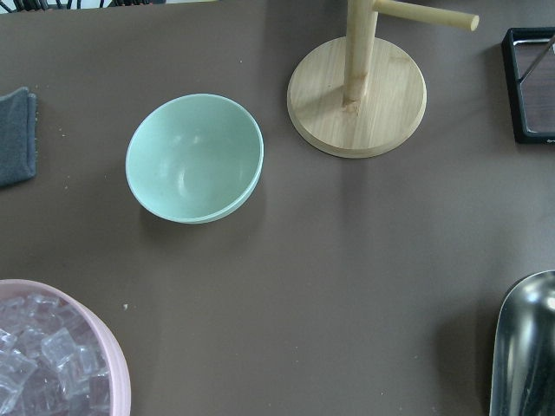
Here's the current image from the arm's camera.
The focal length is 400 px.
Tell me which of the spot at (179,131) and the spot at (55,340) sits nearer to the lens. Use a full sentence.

Of the spot at (179,131) and the spot at (55,340), the shallower in depth is the spot at (55,340).

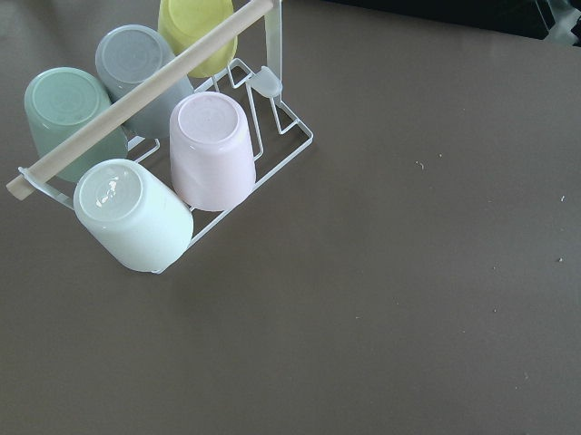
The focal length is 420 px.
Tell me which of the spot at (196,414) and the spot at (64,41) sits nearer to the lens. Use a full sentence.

Of the spot at (196,414) and the spot at (64,41), the shallower in depth is the spot at (196,414).

